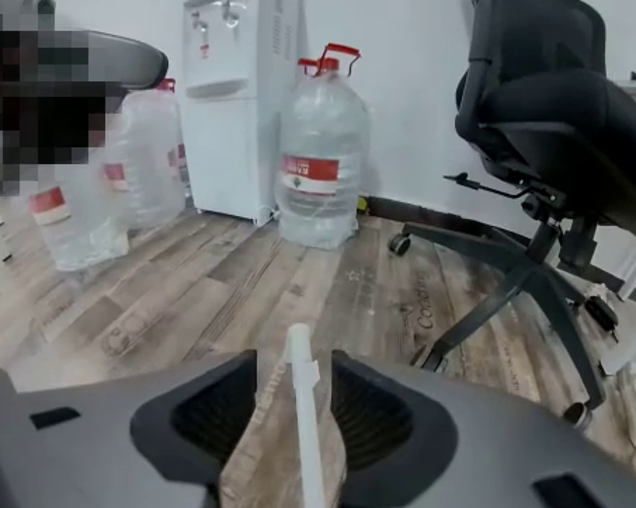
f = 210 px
As far as I can tell, the surface at x=135, y=348 is 28.7 cm from the camera.
From the viewpoint of this photo, the surface at x=398, y=257 is 60.6 cm away.
The depth of the surface at x=183, y=352 is 30.7 cm.
Of the surface at x=454, y=228 and the surface at x=256, y=423, the more remote from the camera is the surface at x=454, y=228.
